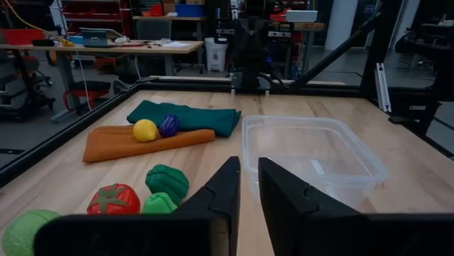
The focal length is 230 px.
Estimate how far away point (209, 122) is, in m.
0.487
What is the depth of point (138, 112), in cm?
52.1
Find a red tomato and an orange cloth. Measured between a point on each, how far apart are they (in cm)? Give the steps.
Red tomato: pixel (115, 200), depth ≈ 25.4 cm
Orange cloth: pixel (112, 144), depth ≈ 42.3 cm
Difference in the image plane ≈ 10.3 cm
Depth difference = 42.3 − 25.4 = 16.9 cm
Total distance = √(difference in the image plane² + depth difference²) = √(10.3² + 16.9²) = 19.8 cm
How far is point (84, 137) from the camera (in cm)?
47.0
